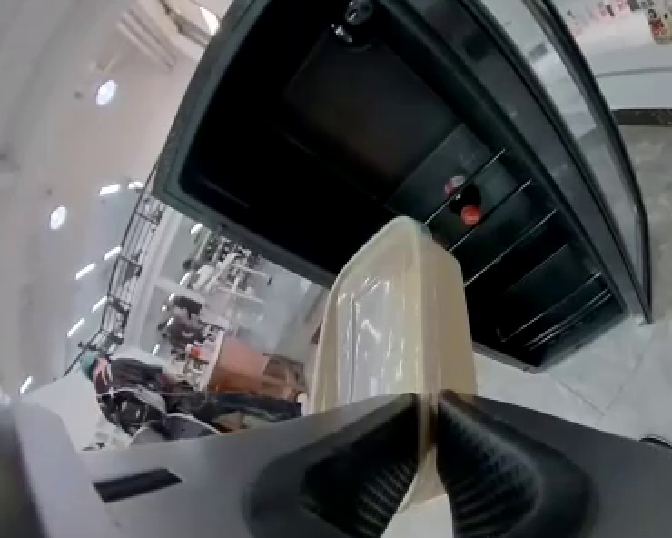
> Pixel <598, 113> — depth? A rough figure will do. Tell me briefly.
Looks like 379 mm.
> what is distance of pixel <563, 382> to the camera
A rough figure will do. Tell me briefly.
Maybe 660 mm.
> Looking at this photo, what's the depth of pixel <247, 355>? A rough figure will do. Tell me briefly.
Roughly 2493 mm.
> From this vantage point, how far off is pixel <638, 199>? A rough figure will do. Tell me briefly.
Estimated at 494 mm.
> So how far away from us is pixel <551, 368> in this picture? A rough figure will do. Answer in a sentence.
That's 721 mm.
